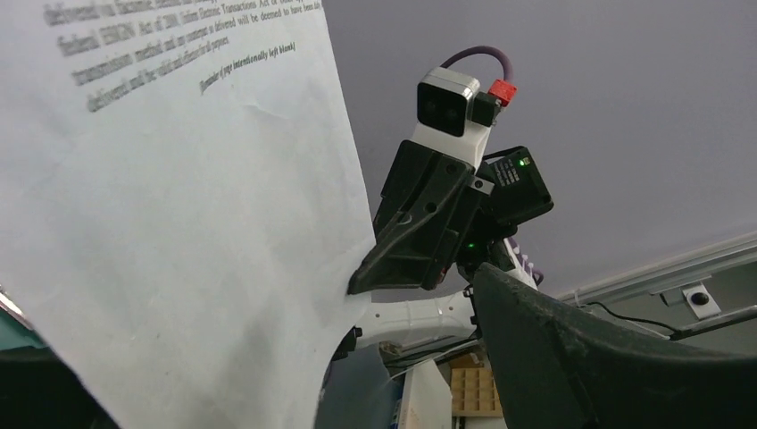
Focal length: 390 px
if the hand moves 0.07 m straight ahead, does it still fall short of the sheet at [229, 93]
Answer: No.
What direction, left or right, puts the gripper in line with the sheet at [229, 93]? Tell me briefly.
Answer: With respect to the fingers, the sheet at [229, 93] is located on the left.
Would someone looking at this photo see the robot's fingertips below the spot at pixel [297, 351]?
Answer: No.
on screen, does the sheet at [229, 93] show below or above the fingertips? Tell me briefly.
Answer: The sheet at [229, 93] appears above the fingertips in the image.
